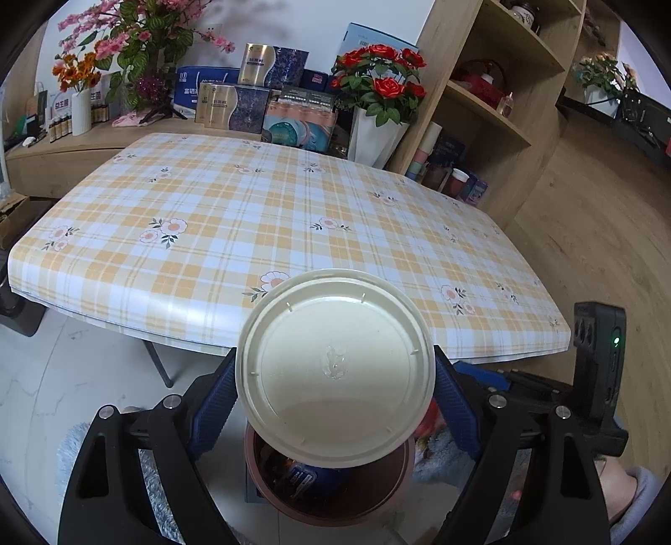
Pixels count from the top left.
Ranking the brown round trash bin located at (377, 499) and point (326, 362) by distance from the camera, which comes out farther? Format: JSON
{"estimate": "brown round trash bin located at (377, 499)"}

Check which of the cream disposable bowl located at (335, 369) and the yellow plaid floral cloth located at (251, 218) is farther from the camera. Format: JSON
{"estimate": "yellow plaid floral cloth"}

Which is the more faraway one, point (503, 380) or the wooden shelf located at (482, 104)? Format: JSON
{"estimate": "wooden shelf located at (482, 104)"}

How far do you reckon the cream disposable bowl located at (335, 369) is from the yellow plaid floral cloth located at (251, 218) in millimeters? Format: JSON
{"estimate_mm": 305}

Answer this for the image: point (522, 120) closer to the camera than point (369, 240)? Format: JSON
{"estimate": false}

